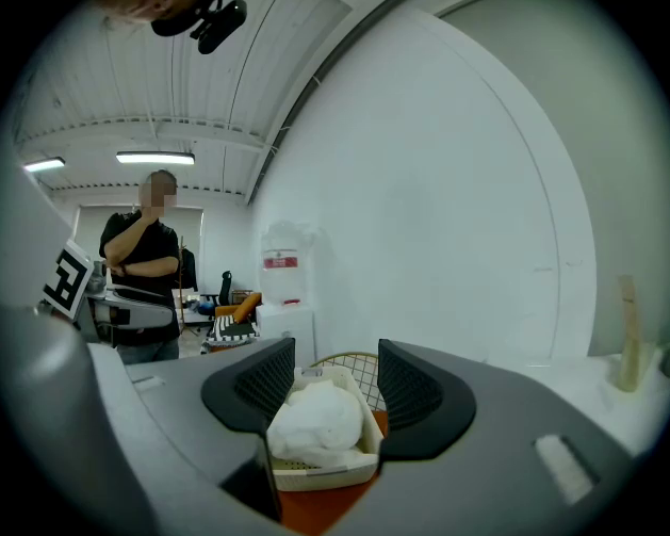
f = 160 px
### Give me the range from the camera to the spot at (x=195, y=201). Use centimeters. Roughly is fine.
around 265 centimeters

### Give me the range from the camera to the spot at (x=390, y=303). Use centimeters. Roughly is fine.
around 50 centimeters

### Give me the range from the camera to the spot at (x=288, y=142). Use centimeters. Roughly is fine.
around 144 centimeters

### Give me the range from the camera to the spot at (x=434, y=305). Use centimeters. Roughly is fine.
around 39 centimeters

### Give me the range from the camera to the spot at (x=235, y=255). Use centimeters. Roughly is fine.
around 306 centimeters

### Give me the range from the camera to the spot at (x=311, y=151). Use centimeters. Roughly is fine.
around 97 centimeters

